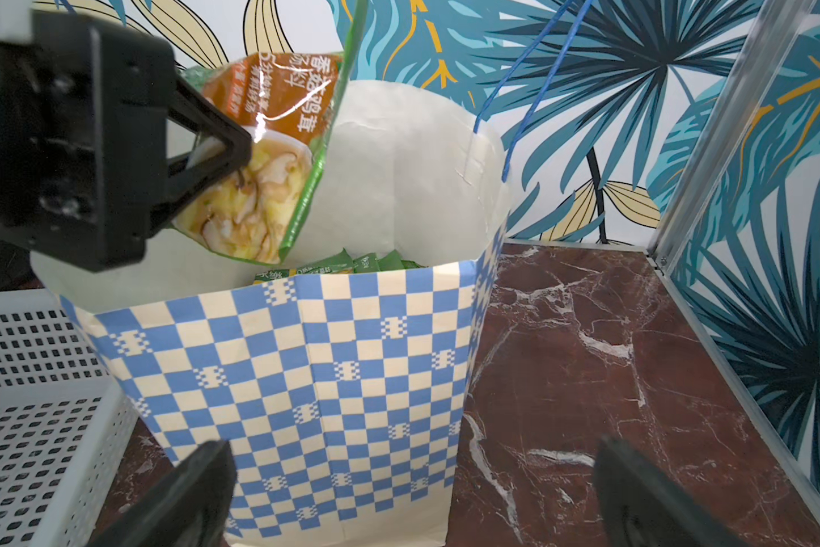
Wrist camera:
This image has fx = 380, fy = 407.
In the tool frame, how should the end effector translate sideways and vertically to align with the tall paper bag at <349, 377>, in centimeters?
Go 3.2 cm left and 5.1 cm down.
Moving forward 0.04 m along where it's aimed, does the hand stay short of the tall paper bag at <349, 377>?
Yes
